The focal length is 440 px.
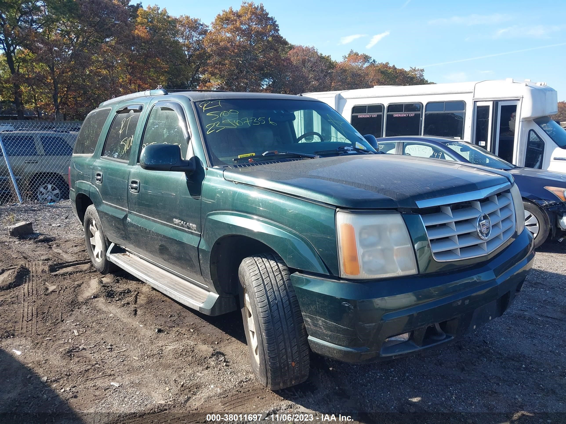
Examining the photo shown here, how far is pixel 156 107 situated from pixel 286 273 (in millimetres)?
2245

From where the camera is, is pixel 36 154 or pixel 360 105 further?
pixel 360 105

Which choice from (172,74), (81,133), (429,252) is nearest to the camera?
(429,252)

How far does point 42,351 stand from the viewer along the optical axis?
3.61 m

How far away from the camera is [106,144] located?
481cm

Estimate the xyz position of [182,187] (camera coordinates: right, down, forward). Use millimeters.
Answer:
(-786, -194, 3420)

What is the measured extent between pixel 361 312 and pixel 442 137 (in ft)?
19.8

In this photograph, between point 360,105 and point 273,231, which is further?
point 360,105

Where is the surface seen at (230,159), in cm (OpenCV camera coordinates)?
(-40, -41, 336)

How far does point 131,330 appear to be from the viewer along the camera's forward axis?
13.0 feet

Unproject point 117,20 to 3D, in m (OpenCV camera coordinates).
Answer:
(-10.07, -11.67, 26.69)

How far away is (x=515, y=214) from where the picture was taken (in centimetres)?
314

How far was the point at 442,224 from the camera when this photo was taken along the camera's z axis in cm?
254

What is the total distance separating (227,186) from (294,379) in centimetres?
134

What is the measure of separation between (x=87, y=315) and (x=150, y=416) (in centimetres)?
190

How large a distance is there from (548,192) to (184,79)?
98.6 feet

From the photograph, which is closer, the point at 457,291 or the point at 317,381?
the point at 457,291

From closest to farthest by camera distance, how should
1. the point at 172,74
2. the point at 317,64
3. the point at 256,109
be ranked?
the point at 256,109 → the point at 172,74 → the point at 317,64

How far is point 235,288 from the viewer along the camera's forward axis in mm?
3283

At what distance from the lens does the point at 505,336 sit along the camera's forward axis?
3699 mm

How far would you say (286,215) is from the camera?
2.56 m

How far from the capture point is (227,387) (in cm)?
304

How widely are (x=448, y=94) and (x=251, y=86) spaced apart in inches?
905
